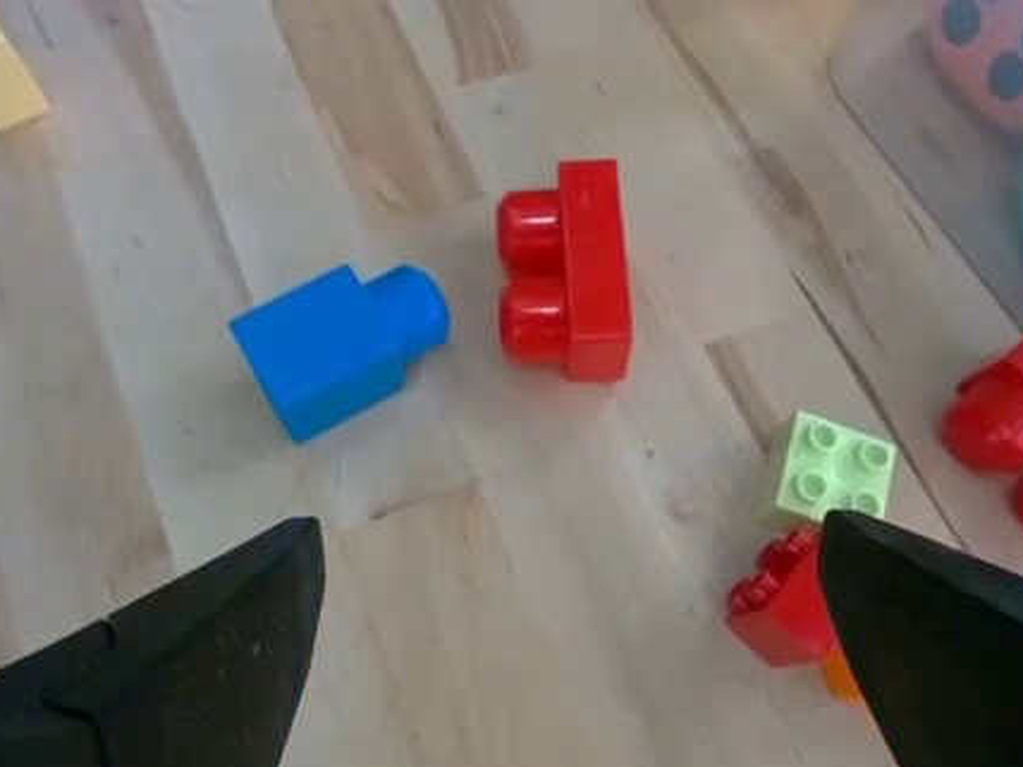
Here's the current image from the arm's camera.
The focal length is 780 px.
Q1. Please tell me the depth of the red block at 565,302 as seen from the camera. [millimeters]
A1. ~229 mm

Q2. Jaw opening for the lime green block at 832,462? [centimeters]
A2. ~3.4 cm

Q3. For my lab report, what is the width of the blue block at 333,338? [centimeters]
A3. ~4.0 cm

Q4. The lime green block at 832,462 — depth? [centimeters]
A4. ~22.7 cm

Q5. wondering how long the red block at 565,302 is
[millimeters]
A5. ~66 mm

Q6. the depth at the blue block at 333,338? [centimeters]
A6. ~21.6 cm

